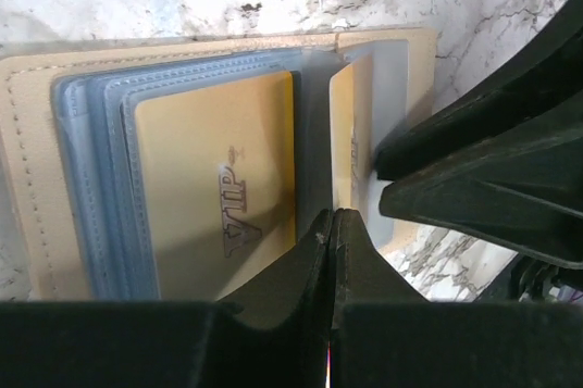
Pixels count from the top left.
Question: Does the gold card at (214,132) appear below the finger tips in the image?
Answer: no

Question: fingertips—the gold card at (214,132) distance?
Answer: roughly 4.7 cm

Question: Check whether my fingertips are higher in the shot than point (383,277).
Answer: yes

